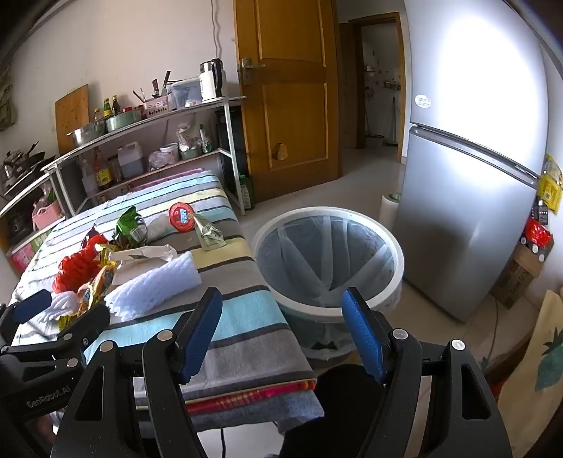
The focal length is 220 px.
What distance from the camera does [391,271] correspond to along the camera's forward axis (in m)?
0.303

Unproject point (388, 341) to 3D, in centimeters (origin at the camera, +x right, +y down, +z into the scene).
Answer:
(4.2, 4.0, 6.9)

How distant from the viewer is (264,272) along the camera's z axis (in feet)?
1.153

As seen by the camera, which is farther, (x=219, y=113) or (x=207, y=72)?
(x=219, y=113)

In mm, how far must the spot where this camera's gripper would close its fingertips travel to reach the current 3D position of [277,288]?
281

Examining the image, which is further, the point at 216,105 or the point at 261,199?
the point at 261,199

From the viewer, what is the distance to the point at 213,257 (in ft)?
0.857

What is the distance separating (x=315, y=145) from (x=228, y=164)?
642mm

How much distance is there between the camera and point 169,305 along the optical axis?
0.649ft

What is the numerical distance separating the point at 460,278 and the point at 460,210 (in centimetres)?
23.8

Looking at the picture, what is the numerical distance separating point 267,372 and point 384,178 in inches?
80.11

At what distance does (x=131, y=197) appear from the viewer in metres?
0.475

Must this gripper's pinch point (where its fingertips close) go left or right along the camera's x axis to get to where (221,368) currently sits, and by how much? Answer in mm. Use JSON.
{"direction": "left", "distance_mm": 48}

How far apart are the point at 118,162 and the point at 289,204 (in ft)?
3.866

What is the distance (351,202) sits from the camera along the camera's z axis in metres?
1.417

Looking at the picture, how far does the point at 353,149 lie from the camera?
2.653m

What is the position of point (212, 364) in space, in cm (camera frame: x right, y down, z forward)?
(-5.5, 10.3, 14.8)

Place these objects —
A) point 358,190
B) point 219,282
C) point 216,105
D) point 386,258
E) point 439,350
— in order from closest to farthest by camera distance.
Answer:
point 439,350 → point 219,282 → point 386,258 → point 216,105 → point 358,190

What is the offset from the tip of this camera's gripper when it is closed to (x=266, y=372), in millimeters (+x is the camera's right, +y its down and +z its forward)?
(-12, 66, 12)

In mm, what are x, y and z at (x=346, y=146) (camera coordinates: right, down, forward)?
(892, -1220, 2635)

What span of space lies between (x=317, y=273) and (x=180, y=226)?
1.005 feet

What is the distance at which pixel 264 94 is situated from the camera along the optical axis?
1109 mm

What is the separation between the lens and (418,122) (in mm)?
520

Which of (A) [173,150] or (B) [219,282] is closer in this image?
(B) [219,282]

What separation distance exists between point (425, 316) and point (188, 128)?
1533mm

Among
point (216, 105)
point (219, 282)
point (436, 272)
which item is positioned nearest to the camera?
point (219, 282)

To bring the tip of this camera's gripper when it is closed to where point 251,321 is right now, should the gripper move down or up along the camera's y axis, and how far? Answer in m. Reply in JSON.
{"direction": "down", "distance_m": 0.039}
